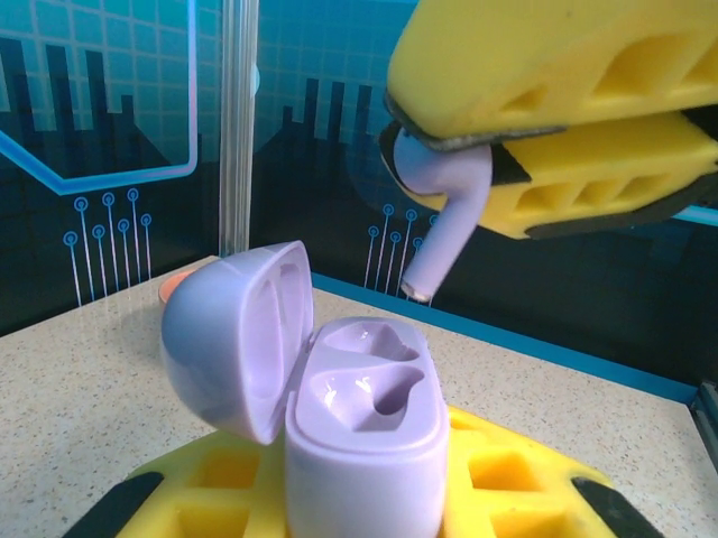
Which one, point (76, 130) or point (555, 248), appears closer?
point (76, 130)

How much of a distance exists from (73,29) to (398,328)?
56.4 centimetres

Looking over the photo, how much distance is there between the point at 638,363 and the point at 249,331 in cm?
67.2

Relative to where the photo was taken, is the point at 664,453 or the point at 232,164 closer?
the point at 664,453

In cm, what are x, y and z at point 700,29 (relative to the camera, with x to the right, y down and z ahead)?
(4.1, -2.9, 5.2)

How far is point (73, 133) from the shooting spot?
0.492 meters

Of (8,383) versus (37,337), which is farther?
(37,337)

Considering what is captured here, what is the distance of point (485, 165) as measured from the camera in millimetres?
67

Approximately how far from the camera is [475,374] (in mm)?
512

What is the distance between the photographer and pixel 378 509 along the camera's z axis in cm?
4.6

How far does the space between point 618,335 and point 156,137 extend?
0.685m

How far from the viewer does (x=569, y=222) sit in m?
0.097

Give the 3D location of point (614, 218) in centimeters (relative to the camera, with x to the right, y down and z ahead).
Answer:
(5.8, -1.1, 9.8)

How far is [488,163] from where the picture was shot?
6.7 cm

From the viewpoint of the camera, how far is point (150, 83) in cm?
56.5

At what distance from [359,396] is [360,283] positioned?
0.663 metres

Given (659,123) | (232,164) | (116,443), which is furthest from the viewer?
(232,164)

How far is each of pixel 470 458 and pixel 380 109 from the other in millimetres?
618

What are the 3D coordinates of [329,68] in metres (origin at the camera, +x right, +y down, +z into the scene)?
(-0.044, -0.293, 0.639)

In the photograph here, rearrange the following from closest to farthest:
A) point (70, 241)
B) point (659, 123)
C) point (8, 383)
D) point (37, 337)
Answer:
point (659, 123) < point (8, 383) < point (37, 337) < point (70, 241)

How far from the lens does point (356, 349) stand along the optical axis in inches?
3.18

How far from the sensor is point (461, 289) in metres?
0.657

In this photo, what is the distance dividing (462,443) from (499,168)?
47mm
